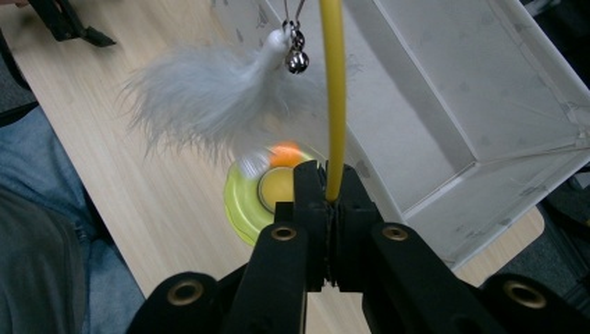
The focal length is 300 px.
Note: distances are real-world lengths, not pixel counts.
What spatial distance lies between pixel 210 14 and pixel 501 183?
0.494m

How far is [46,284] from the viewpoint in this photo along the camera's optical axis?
36.7 cm

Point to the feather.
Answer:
(202, 105)

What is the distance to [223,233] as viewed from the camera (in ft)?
1.414

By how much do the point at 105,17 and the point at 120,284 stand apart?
1.317 ft

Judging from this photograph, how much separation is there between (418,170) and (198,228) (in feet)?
1.159

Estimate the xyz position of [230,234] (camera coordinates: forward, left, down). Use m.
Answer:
(0.432, 0.092, 0.097)

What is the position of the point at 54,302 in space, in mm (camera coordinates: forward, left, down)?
(375, 299, 170)

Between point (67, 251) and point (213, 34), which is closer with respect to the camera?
point (67, 251)

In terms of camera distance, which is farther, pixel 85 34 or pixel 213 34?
pixel 213 34

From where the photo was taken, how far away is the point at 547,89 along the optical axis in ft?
1.214

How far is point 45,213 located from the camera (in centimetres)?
39.8

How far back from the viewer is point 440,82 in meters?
0.510

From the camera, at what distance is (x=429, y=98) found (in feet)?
1.699

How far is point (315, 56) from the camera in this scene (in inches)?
19.48

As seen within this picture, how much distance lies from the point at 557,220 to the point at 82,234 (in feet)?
5.120

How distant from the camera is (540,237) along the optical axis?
3.941 feet

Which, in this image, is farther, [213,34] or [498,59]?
[213,34]
